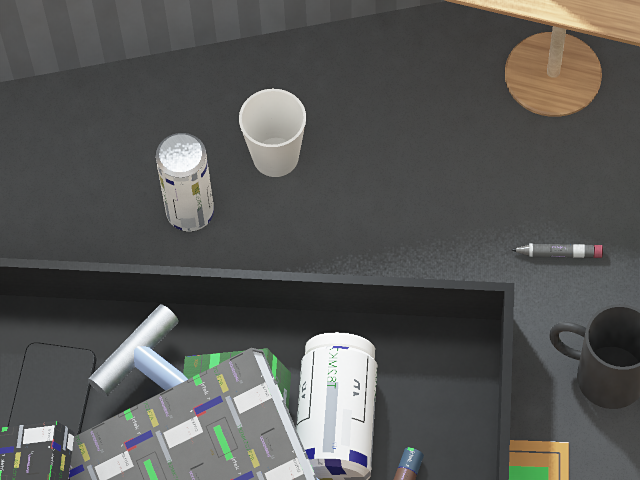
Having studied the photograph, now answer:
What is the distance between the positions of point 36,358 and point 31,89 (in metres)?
0.339

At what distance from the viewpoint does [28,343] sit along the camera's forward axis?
235.9 centimetres

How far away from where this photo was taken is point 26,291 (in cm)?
237.3

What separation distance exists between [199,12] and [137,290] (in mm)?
333

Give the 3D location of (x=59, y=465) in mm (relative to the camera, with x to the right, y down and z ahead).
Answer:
(-258, 223, 2184)

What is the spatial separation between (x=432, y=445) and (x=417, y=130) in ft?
1.241

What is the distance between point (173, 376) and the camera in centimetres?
226.6

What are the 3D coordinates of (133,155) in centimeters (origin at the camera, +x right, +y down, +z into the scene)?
(-20.8, -9.4, 246.4)

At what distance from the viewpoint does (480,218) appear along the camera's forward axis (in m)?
2.419

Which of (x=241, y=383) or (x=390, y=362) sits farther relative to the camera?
(x=390, y=362)

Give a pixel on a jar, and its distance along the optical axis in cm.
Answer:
(338, 405), 223.4 cm

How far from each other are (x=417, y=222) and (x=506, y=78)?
20.6cm

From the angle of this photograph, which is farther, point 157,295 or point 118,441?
point 157,295

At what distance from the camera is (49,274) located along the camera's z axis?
91.74 inches

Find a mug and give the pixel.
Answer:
(606, 355)

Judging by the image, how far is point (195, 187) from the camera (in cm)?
233.0

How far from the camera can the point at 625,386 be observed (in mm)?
2262

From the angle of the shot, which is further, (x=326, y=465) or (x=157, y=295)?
(x=157, y=295)

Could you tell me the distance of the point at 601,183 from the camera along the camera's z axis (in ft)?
7.987
